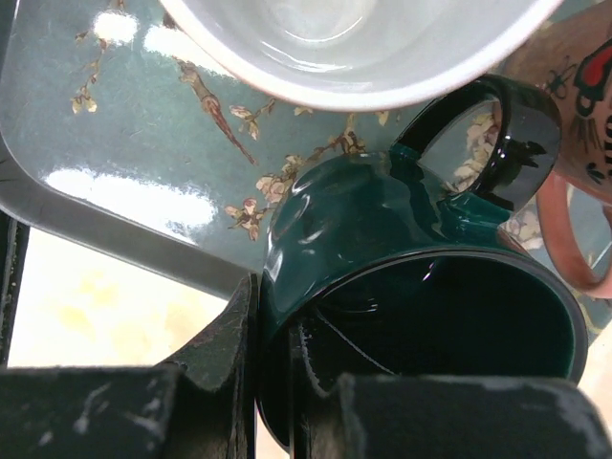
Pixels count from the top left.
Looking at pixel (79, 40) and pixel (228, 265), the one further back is pixel (228, 265).
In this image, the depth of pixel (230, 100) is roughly 170 mm.
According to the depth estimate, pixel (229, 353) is 82 mm from the camera.
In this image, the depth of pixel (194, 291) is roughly 205 mm.
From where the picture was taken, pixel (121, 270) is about 198 mm away.
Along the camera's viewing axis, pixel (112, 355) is 213 mm out.
